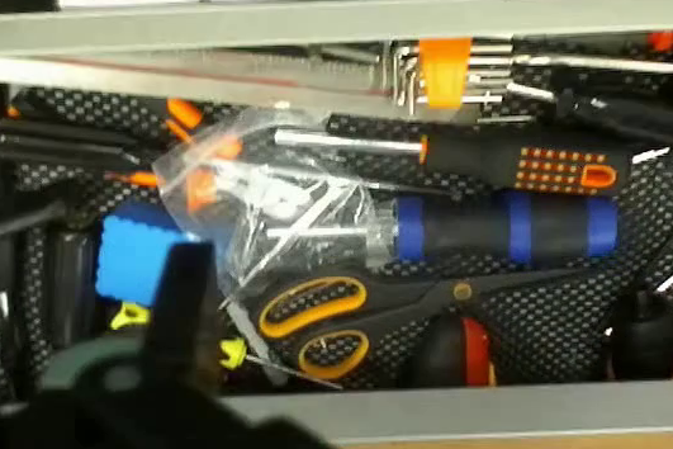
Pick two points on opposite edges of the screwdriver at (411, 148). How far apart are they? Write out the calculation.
Actual span ≈ 18.1 cm
Edges: (274, 138), (627, 166)
Span in the image = sqrt((627 - 274)^2 + (166 - 138)^2) = 354 px
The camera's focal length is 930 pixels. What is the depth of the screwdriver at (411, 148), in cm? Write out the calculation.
Distance = focal length * actual span / span in the image = 930 * 18.1 / 354 = 47.6 cm
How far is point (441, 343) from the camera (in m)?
0.52
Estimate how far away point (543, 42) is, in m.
0.47
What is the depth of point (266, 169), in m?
0.47
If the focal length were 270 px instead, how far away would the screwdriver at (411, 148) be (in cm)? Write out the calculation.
Distance = focal length * actual span / span in the image = 270 * 18.1 / 354 = 13.8 cm
